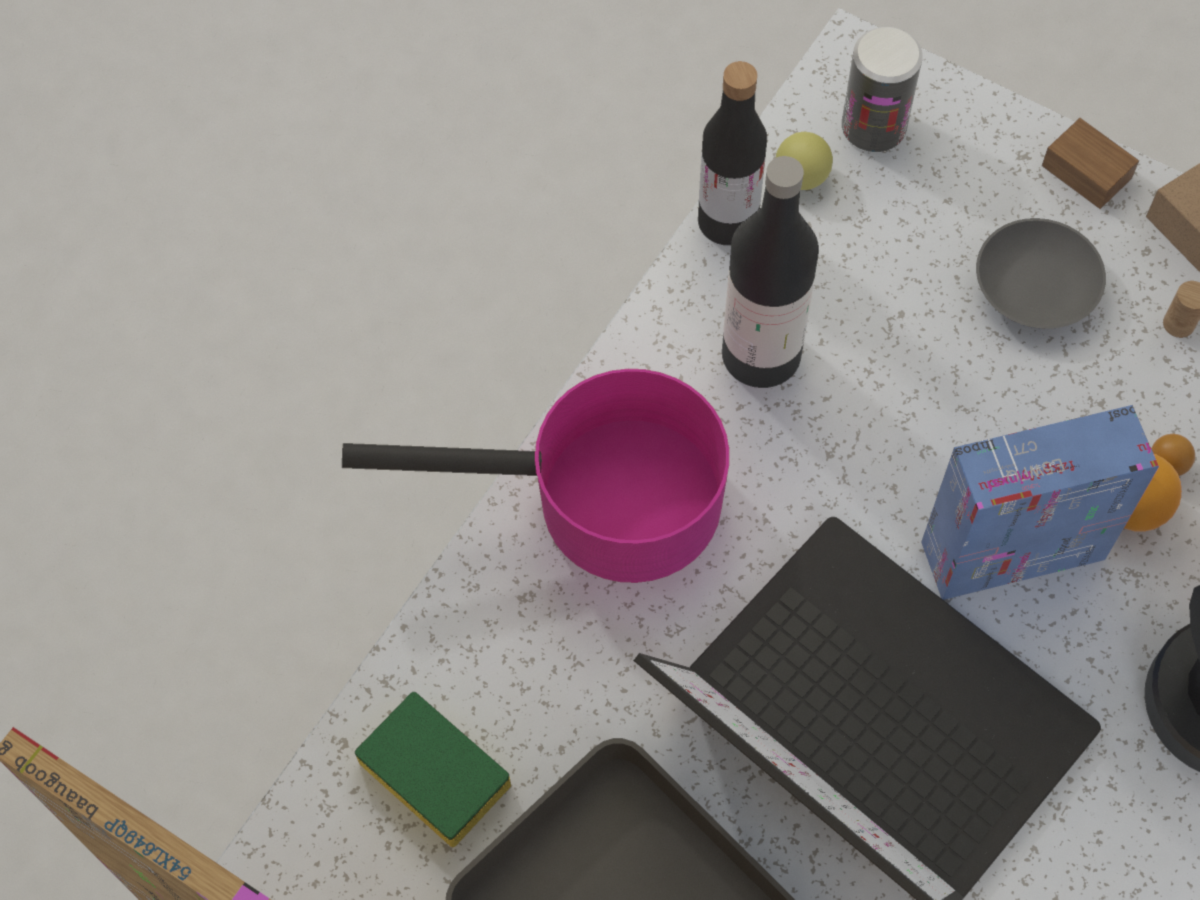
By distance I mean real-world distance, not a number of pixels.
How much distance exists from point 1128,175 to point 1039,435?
0.441 m

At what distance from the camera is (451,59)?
10.204ft

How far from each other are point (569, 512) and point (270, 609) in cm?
106.2

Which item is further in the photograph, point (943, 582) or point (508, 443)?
point (508, 443)

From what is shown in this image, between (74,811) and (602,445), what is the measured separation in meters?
0.718

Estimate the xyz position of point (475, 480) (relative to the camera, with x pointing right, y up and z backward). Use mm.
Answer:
(-181, -44, -2773)

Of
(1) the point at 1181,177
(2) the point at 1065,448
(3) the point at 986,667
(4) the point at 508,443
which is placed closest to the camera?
(2) the point at 1065,448

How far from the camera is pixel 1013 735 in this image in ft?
5.345

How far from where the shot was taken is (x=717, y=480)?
174.1 cm

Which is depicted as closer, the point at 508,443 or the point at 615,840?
the point at 615,840

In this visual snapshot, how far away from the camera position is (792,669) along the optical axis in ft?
5.436

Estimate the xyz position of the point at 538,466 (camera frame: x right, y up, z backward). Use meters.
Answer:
(-0.053, -0.014, -1.656)

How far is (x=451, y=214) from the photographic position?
2.977 metres

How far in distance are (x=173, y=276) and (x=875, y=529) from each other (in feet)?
5.072

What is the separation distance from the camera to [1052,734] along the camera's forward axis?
1.629 m

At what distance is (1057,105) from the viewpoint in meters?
3.054

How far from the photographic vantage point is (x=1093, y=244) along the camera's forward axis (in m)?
1.860
